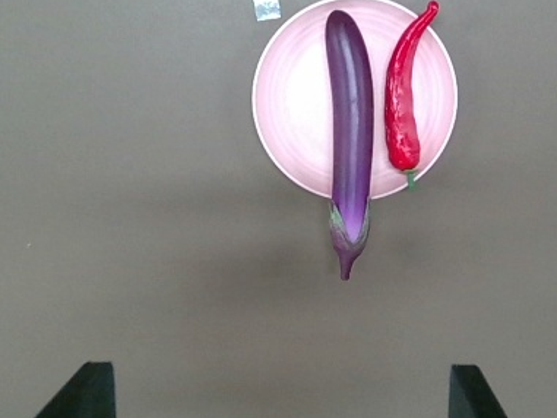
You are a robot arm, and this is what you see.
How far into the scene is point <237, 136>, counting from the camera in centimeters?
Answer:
roughly 57 cm
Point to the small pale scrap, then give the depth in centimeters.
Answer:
<268, 0>, 54 cm
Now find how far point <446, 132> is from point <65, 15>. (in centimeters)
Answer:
roughly 39 cm
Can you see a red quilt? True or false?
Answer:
false
